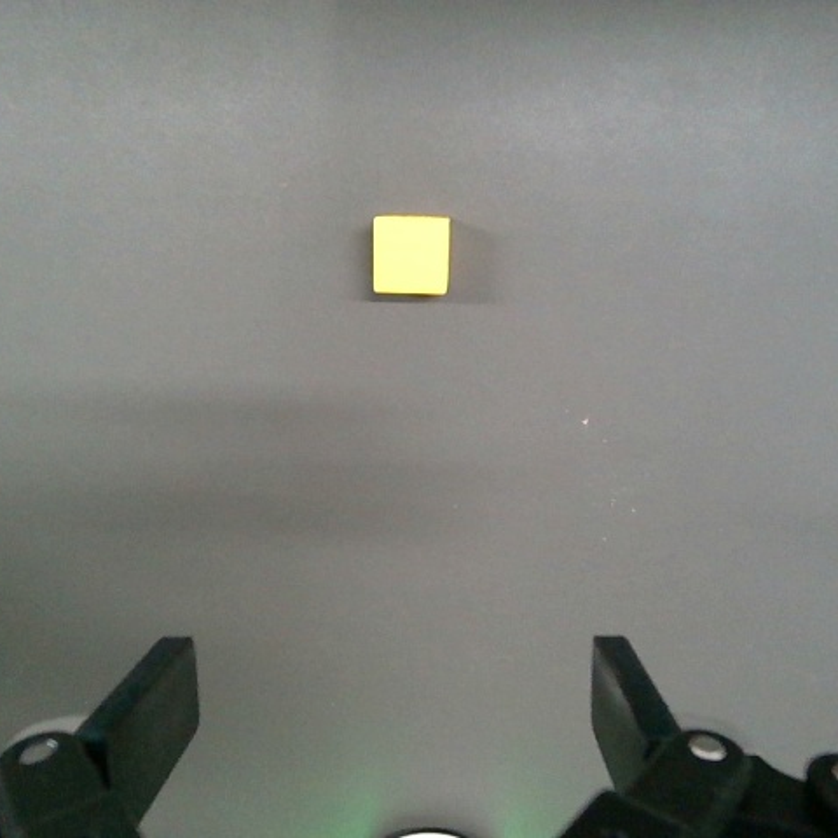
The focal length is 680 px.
Q: Report the depth value at the yellow block. Reply in plain English.
A: Roughly 45.6 centimeters.
Q: The yellow block: how wide? Reply in plain English.
A: About 5.1 centimeters across.
